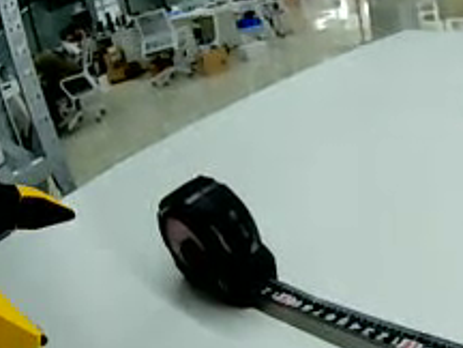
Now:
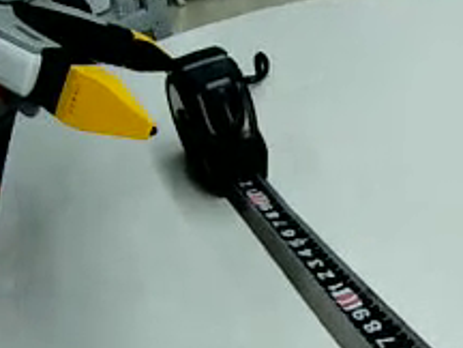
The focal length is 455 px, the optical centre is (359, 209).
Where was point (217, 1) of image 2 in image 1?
[85, 135]
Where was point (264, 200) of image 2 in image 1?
[291, 299]
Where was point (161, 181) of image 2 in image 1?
[179, 309]
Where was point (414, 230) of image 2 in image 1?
[422, 284]
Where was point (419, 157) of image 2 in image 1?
[392, 229]
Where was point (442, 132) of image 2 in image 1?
[398, 203]
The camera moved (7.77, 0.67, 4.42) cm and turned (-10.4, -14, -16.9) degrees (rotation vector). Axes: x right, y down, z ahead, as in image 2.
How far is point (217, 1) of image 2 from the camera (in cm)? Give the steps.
Same point in image 1: (85, 135)
Lens distortion: too large to triangulate
Estimated depth ~ 310.3 cm
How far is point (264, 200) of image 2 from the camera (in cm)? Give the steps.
Same point in image 1: (291, 299)
Lens distortion: small
Corrected for the turn = (291, 299) rotated by (10.4, 14, 16.9) degrees = (391, 209)
Shift in x = 391 - 264 = 127 px
Pixels from centre = 391 - 359 = 32 px
Depth = (focal length * move right - pixels from centre * move ahead) / shift = (455 * 7.77 - 32 * 4.42) / 127 = (3535.35 - 141.44) / 127 = 3393.91 / 127 = 26.7 cm
